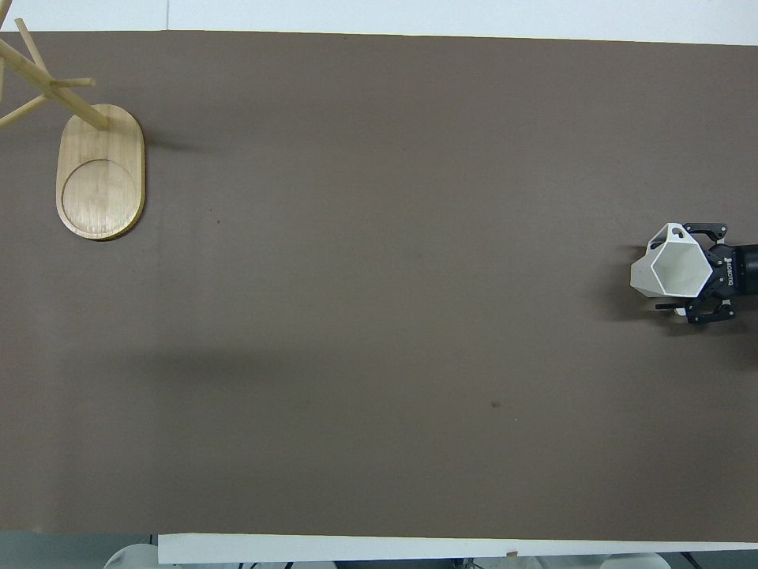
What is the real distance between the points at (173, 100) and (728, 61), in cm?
91.2
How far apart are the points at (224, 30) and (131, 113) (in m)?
0.204
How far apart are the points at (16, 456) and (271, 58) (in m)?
0.737
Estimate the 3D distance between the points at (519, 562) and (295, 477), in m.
0.925
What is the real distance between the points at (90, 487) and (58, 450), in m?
0.074
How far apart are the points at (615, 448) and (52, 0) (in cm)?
116.8
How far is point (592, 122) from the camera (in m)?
0.878
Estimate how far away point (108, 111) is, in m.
0.862
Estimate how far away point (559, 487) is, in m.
0.825
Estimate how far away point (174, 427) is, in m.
0.828
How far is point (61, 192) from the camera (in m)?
0.850
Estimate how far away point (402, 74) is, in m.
0.880
